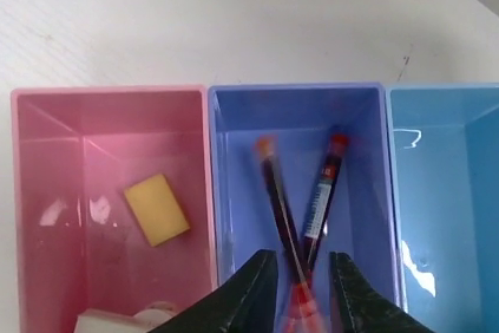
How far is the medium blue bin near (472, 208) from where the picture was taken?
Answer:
I'd say 27 centimeters.
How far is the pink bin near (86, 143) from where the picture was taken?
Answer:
I'd say 24 centimeters.
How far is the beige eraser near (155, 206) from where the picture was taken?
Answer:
I'd say 23 centimeters.
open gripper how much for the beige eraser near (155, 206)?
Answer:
It's about 2 centimeters across.
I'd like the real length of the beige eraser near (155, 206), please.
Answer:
Roughly 3 centimeters at its longest.
